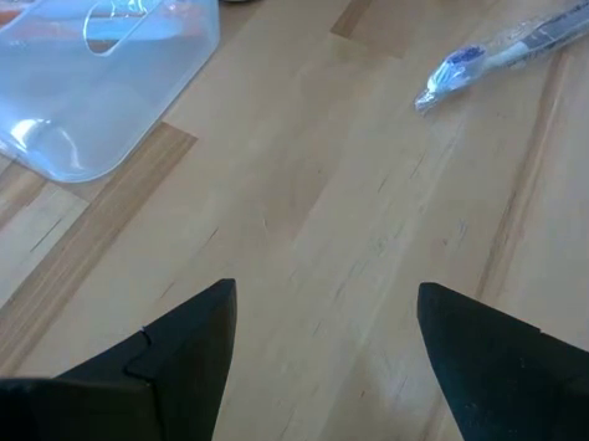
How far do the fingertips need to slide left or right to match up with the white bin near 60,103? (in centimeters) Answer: Left 12.2 cm.
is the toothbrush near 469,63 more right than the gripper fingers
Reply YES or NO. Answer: YES.
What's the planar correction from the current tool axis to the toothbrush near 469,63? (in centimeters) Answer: Right 7.7 cm and up 6.5 cm.
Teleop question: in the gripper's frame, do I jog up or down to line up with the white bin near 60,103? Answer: Up.
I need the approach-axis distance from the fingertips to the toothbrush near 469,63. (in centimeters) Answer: 11.7 cm.
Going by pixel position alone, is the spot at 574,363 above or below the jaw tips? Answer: Below.
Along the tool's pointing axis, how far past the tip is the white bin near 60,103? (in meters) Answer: 0.104 m.
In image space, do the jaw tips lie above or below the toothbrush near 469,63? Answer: Below.
